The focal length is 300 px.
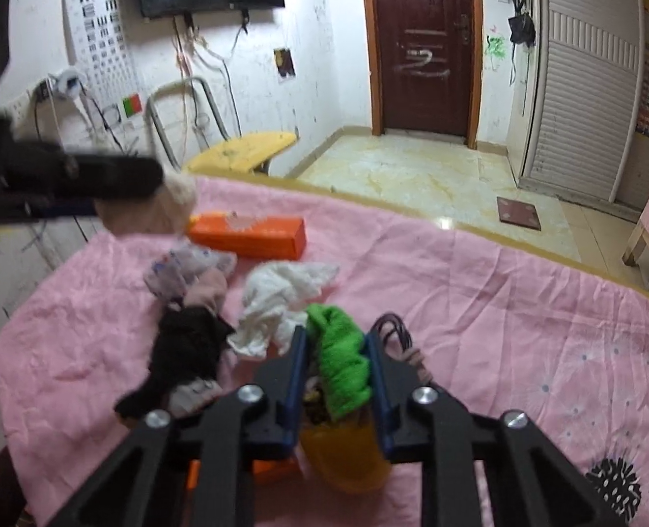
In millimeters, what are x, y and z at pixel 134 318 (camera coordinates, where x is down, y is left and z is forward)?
(40, 143, 193)

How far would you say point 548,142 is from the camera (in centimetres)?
139.3

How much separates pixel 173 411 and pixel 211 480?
8.8cm

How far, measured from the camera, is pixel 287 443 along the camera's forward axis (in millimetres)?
65

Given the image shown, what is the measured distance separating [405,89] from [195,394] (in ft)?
8.611

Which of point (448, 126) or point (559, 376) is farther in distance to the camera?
point (448, 126)

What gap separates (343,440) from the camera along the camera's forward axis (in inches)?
3.61

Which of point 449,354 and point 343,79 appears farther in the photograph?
point 343,79

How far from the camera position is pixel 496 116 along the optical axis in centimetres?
193.0

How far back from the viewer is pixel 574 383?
0.388 feet

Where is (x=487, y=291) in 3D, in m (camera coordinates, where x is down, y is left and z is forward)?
(0.018, -0.105, 0.175)

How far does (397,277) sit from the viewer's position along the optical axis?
0.641ft

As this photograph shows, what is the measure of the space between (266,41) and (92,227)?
4.361 ft

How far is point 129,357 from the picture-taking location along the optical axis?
0.167 metres

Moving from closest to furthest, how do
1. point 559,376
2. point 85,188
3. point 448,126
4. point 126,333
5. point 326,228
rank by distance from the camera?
point 85,188 → point 559,376 → point 126,333 → point 326,228 → point 448,126

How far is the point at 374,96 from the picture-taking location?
88.55 inches

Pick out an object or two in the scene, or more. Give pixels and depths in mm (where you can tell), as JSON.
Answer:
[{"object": "yellow cup", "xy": [350, 464], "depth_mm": 92}, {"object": "black cloth", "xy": [183, 355], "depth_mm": 131}, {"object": "green cloth", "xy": [339, 359], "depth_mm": 99}, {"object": "ball", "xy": [173, 204], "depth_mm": 116}, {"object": "black cable", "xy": [404, 339]}]

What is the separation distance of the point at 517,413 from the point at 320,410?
66 millimetres
